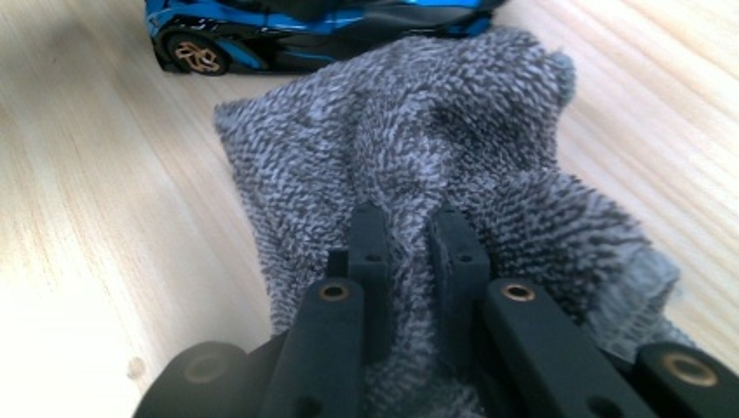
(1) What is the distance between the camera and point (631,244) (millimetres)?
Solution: About 73 mm.
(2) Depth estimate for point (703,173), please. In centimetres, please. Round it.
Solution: I'd say 12 cm.
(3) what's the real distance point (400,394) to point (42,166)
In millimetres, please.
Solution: About 165 mm, straight-line.
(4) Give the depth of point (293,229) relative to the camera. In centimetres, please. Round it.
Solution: 11 cm or so.
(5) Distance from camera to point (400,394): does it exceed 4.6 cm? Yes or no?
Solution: Yes
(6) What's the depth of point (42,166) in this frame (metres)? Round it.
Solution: 0.15 m, roughly.
